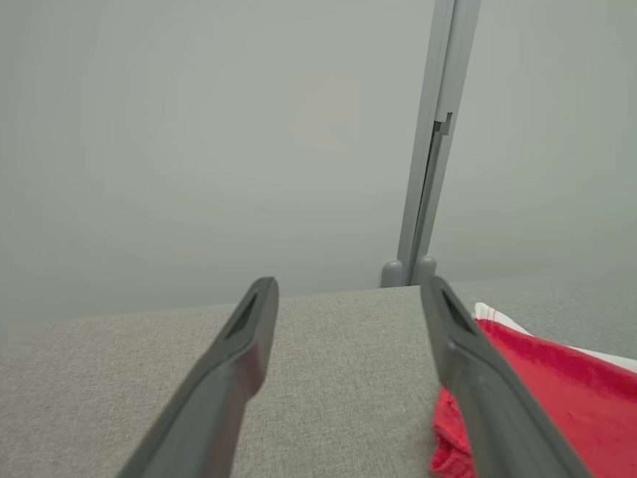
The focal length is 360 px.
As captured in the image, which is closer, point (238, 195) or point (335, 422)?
point (335, 422)

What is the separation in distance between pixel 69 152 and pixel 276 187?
0.267 metres

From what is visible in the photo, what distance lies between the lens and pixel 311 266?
635mm

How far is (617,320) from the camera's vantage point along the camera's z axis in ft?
1.006

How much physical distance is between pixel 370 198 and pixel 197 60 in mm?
308

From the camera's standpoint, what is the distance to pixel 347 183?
579mm

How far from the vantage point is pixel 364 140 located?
0.553 metres

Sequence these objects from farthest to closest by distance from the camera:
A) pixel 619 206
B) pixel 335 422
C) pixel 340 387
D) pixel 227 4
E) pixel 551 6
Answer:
pixel 619 206 → pixel 551 6 → pixel 227 4 → pixel 340 387 → pixel 335 422

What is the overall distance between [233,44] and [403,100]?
0.243m

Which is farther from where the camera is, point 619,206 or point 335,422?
point 619,206

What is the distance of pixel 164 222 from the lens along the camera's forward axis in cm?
55.5

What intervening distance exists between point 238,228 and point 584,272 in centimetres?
48.9

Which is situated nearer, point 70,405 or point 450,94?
point 70,405

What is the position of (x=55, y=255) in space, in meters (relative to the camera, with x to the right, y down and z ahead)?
(-0.377, 0.024, 0.549)

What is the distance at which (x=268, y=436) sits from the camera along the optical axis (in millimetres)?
204

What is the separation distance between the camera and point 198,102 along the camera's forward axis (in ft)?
1.623

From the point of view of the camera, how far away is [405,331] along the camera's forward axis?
0.960 feet

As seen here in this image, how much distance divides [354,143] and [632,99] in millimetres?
525

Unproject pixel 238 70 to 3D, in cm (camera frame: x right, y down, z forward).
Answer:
(-10.1, -21.6, 48.7)

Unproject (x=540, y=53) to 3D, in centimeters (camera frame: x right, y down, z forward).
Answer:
(34.9, -29.4, 53.9)

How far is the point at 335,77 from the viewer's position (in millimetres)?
509

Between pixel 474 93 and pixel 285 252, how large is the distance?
0.398 metres

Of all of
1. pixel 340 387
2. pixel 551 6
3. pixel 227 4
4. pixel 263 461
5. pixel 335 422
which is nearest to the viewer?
pixel 263 461
